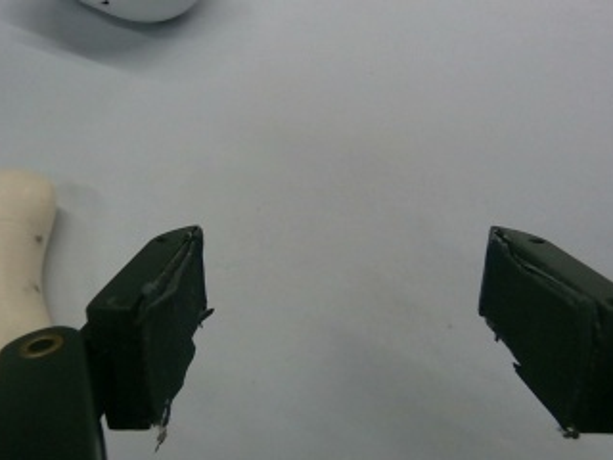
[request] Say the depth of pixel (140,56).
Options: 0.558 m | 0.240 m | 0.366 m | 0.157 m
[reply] 0.240 m
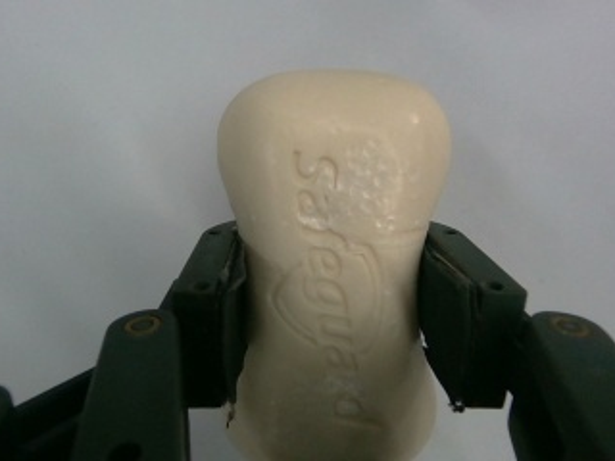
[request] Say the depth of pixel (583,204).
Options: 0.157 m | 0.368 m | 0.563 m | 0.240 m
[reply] 0.157 m
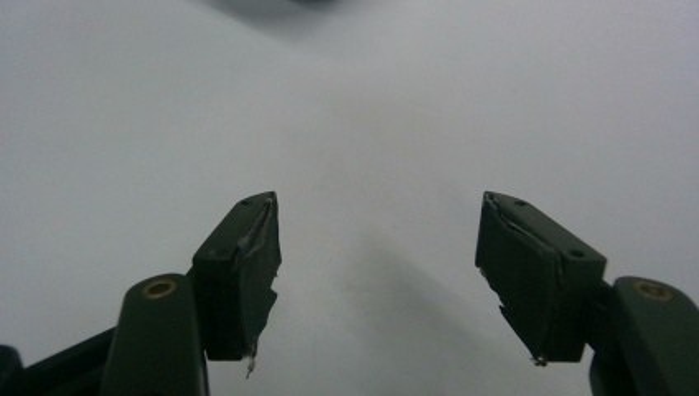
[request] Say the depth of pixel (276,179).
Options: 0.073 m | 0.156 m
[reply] 0.156 m
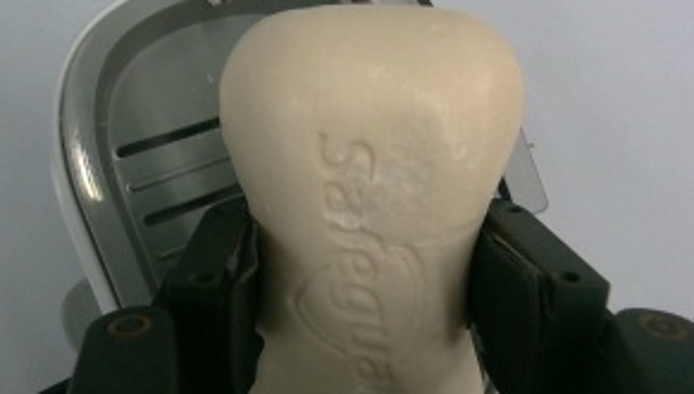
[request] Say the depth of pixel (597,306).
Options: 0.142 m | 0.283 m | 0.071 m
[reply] 0.071 m
